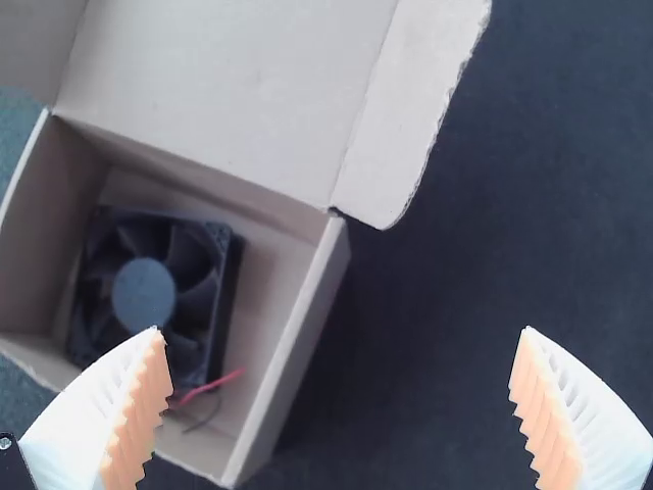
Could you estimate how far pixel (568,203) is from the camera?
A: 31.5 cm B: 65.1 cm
A
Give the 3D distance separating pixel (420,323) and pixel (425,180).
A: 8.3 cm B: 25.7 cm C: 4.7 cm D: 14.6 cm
A
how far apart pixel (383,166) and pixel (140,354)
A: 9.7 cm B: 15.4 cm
A
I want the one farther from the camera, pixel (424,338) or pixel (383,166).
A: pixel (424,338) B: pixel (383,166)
A
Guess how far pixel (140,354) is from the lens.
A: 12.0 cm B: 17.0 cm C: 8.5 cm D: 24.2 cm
A
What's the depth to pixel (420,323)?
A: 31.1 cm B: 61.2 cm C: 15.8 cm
A
